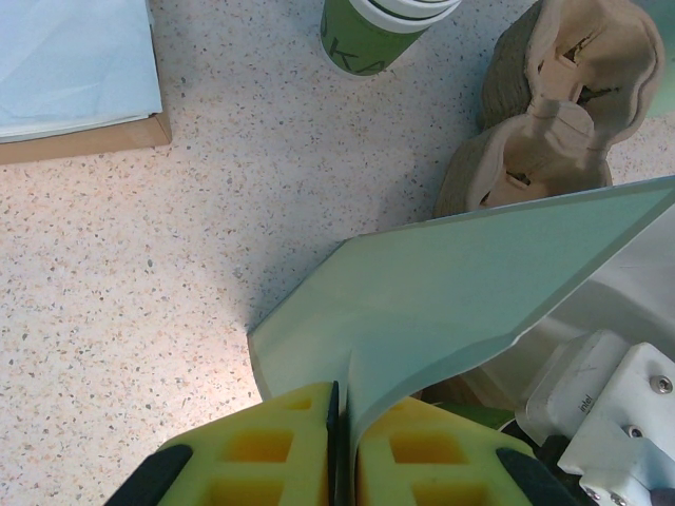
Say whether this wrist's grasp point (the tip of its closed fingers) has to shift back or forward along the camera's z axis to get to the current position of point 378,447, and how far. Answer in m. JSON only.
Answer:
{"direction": "back", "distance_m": 0.030}

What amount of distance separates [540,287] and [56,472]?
0.347 meters

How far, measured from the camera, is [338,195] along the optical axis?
1.112 ft

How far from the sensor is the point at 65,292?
0.947ft

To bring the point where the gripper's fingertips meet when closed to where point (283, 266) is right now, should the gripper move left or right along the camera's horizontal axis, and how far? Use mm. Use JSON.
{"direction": "left", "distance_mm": 44}

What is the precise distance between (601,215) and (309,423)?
0.067 metres

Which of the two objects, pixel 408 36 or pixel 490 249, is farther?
pixel 408 36

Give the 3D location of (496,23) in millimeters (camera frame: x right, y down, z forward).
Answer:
(149, -214, 381)

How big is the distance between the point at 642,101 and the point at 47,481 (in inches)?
19.63

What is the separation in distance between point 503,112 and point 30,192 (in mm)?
345

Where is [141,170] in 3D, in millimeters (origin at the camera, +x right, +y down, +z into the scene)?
(-145, -61, 303)

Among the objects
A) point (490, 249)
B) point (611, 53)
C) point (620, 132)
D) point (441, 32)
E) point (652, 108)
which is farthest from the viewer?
point (652, 108)

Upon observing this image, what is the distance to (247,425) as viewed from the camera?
7.0 centimetres

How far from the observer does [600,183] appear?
0.286 metres

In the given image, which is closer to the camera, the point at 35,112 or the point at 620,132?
the point at 35,112

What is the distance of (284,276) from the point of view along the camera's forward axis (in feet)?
1.071

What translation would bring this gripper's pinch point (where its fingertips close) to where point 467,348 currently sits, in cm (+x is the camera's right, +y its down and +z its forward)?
(2.1, -1.8, -2.3)

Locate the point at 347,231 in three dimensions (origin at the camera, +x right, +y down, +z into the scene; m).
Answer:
(0.008, -0.017, 0.341)

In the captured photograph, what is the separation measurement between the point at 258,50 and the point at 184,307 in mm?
211

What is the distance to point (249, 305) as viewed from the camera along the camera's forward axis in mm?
319

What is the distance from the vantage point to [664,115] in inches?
16.73

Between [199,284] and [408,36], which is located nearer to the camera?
[408,36]

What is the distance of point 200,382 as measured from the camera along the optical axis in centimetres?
30.9

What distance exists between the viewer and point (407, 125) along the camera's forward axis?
1.167ft

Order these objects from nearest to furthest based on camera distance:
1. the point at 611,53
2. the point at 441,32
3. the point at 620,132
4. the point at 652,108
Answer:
the point at 620,132, the point at 611,53, the point at 441,32, the point at 652,108

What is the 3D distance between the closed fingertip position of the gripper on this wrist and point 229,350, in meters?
0.240

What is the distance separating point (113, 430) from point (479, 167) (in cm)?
31.5
